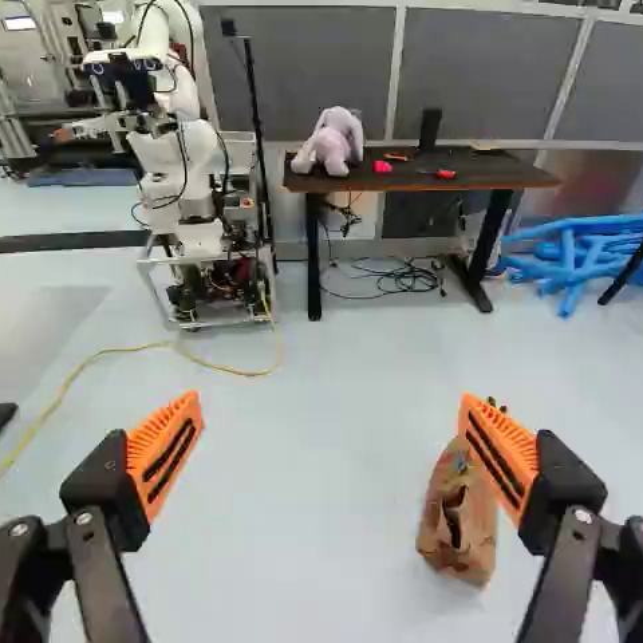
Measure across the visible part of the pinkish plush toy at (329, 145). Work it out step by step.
Real size ≈ 19.5 cm
Endpoints: (312, 135), (354, 161)
Size in pixels = √((354 − 312)² + (161 − 135)²) = 49 px
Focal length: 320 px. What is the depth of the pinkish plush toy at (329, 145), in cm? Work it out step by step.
Distance = focal length × real size / size in pixels = 320 × 19.5 / 49 = 127.3 cm
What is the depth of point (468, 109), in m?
1.559
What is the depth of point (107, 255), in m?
2.141
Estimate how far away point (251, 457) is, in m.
1.066
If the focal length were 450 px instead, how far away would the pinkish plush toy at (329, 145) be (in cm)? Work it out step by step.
Distance = focal length × real size / size in pixels = 450 × 19.5 / 49 = 179.1 cm
